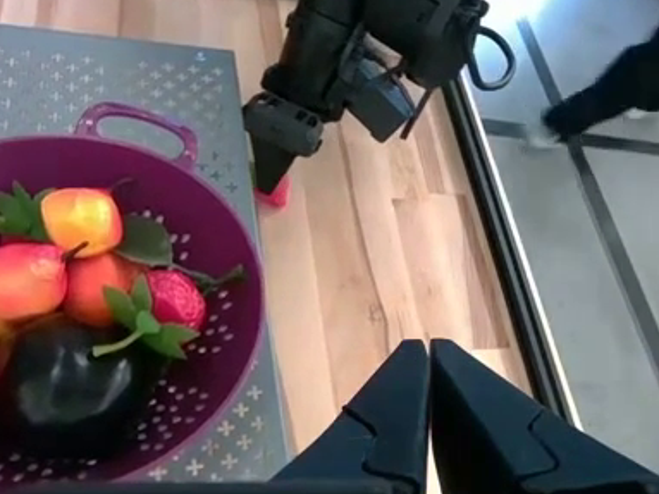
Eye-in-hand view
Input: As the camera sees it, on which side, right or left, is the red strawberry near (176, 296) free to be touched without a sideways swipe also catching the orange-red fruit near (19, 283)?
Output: right
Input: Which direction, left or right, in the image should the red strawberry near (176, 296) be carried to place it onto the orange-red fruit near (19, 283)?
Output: left
